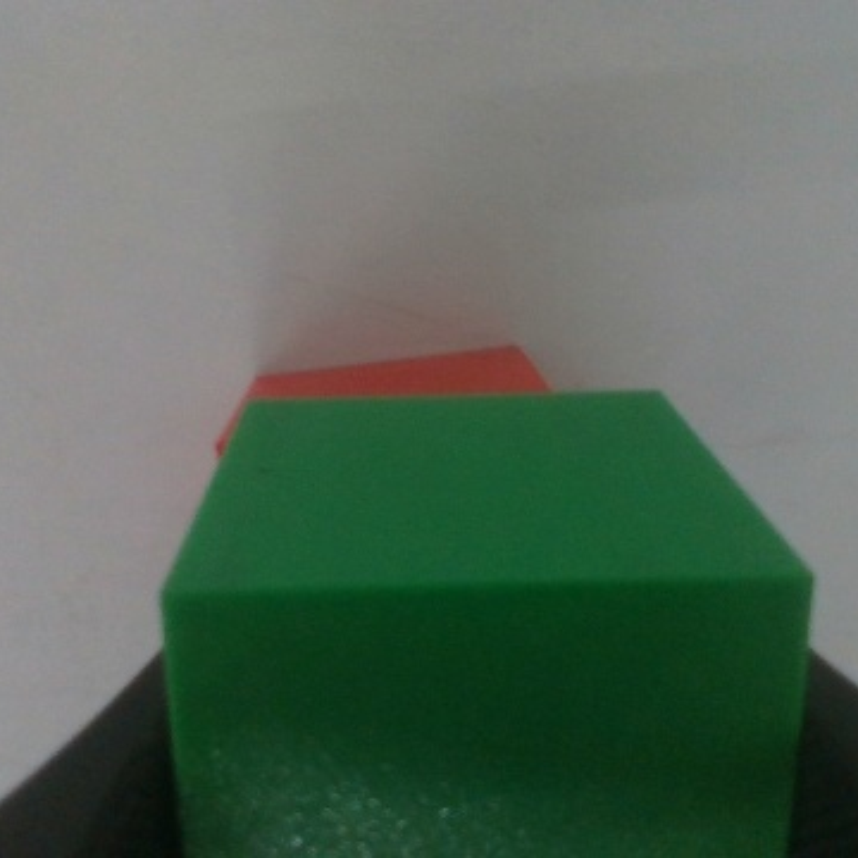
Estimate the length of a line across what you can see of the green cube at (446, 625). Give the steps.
Actual size ≈ 5.5 cm
Opposite edges: (165, 625), (806, 625)
Size in the image = 806 - 165 = 641 px
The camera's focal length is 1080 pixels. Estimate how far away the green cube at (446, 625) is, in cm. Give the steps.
Depth = focal length * actual size / size in the image = 1080 * 5.5 / 641 = 9.3 cm
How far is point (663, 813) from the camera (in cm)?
9.1
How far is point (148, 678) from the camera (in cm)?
10.3
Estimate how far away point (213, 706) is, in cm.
8.6
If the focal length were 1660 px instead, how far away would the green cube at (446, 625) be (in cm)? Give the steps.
Depth = focal length * actual size / size in the image = 1660 * 5.5 / 641 = 14.2 cm
